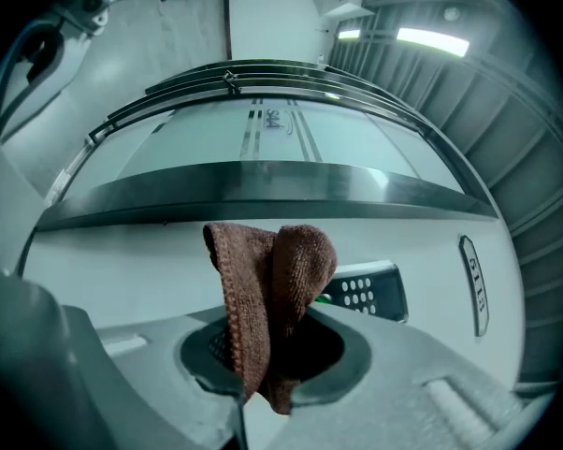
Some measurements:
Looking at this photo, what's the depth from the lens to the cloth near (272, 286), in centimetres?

7.3 cm from the camera.

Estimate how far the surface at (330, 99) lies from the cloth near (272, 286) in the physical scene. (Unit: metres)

Somewhere around 0.999 m.

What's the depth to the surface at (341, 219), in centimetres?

The depth is 20.7 cm.

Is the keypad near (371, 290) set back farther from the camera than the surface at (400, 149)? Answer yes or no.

No.

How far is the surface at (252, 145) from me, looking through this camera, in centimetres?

Somewhere near 37.4 cm.

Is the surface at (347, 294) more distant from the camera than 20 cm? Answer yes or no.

No.

